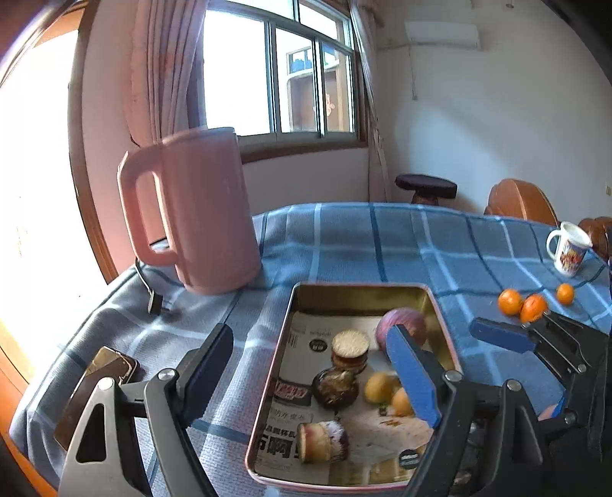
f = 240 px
### i need the depth for the cake roll @ (321, 442)
4.7 inches.

### Which object, the dark wrapped sweet @ (335, 386) or the gold metal tray @ (360, 288), has more distance to the camera?
The gold metal tray.

### Give me the range from the camera to the tall pink kettle @ (207, 214).
11.0 inches.

### When you look at this picture and think about how far things are from the camera, which would you say is nearer, the purple-red round fruit @ (405, 317) or the dark stool @ (427, 185)?
The purple-red round fruit.

### What's the distance to the surface at (489, 214) from the camera position?
66.0 inches.

### How long would a straight line from the dark stool @ (427, 185) to the purple-red round fruit @ (405, 317) be?
80.4 inches.

### Work out how far the tall pink kettle @ (207, 214) is from the cake roll @ (321, 442).
10.9 inches.

### I'm trying to figure out if the surface at (467, 355) or the surface at (122, 317) is closer to the camera. Which?
The surface at (467, 355).

